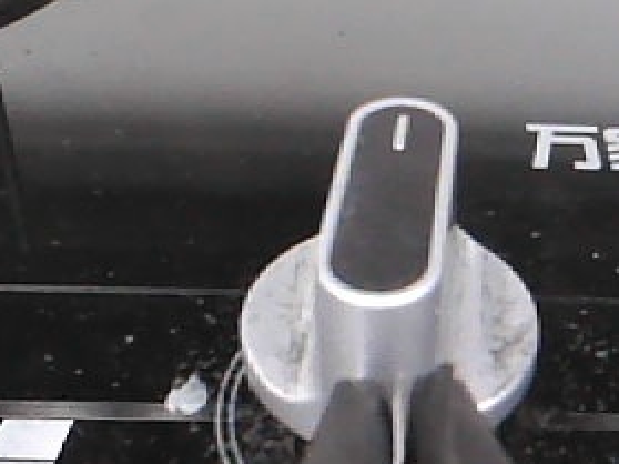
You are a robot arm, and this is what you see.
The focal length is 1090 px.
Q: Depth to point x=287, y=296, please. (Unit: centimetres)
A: Roughly 16.3cm from the viewpoint.
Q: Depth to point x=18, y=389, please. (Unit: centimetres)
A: Roughly 18.0cm from the viewpoint.
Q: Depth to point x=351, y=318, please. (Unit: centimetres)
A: Roughly 13.1cm from the viewpoint.
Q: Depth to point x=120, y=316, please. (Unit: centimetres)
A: Roughly 19.2cm from the viewpoint.
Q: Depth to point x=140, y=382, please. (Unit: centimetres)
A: Roughly 18.0cm from the viewpoint.
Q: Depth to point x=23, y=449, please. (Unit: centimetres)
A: Roughly 17.1cm from the viewpoint.
